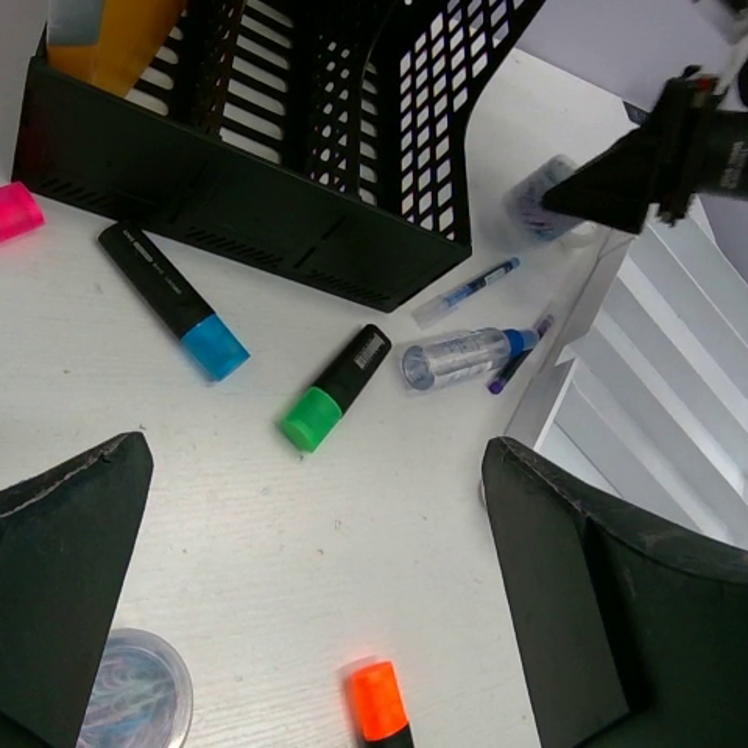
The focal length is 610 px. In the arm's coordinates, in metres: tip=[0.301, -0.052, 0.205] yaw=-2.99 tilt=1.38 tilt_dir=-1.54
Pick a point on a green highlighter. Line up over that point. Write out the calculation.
Green highlighter: at (324, 404)
Going straight down, the gripper lands at: (124, 562)
Error right in the picture ~ 0.099 m
Error up in the picture ~ 0.098 m
Picture right, in the arm's axes = (cos(yaw), sin(yaw)) = (cos(-2.99), sin(-2.99)) = (-0.989, -0.151)
Picture up, in the arm's axes = (-sin(yaw), cos(yaw)) = (0.151, -0.989)
Move = error right * picture right + error up * picture up = 0.099 * (-0.989, -0.151) + 0.098 * (0.151, -0.989) = (-0.083, -0.112) m
Goal = tip + move = (0.301, -0.052) + (-0.083, -0.112) = (0.218, -0.164) m
Length of the move = sqrt((-0.083)**2 + (-0.112)**2) = 0.139 m
Lined up before moving (within 0.02 m)? 0.139 >= 0.02, so no
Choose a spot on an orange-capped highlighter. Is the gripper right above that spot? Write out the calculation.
Orange-capped highlighter: at (376, 702)
Going straight down, the gripper lands at: (124, 562)
Error right in the picture ~ 0.138 m
Error up in the picture ~ -0.062 m
Picture right, in the arm's axes = (cos(yaw), sin(yaw)) = (cos(-2.99), sin(-2.99)) = (-0.989, -0.151)
Picture up, in the arm's axes = (-sin(yaw), cos(yaw)) = (0.151, -0.989)
Move = error right * picture right + error up * picture up = 0.138 * (-0.989, -0.151) + (-0.062) * (0.151, -0.989) = (-0.146, 0.040) m
Goal = tip + move = (0.301, -0.052) + (-0.146, 0.040) = (0.155, -0.012) m
Length of the move = sqrt((-0.146)**2 + 0.040**2) = 0.151 m
Lined up (within 0.02 m)? 0.151 >= 0.02, so no
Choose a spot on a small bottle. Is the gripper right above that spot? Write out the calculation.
Small bottle: at (457, 359)
Going straight down, the gripper lands at: (124, 562)
Error right in the picture ~ 0.196 m
Error up in the picture ~ 0.149 m
Picture right, in the arm's axes = (cos(yaw), sin(yaw)) = (cos(-2.99), sin(-2.99)) = (-0.989, -0.151)
Picture up, in the arm's axes = (-sin(yaw), cos(yaw)) = (0.151, -0.989)
Move = error right * picture right + error up * picture up = 0.196 * (-0.989, -0.151) + 0.149 * (0.151, -0.989) = (-0.171, -0.177) m
Goal = tip + move = (0.301, -0.052) + (-0.171, -0.177) = (0.130, -0.229) m
Length of the move = sqrt((-0.171)**2 + (-0.177)**2) = 0.246 m
Lined up (within 0.02 m)? 0.246 >= 0.02, so no
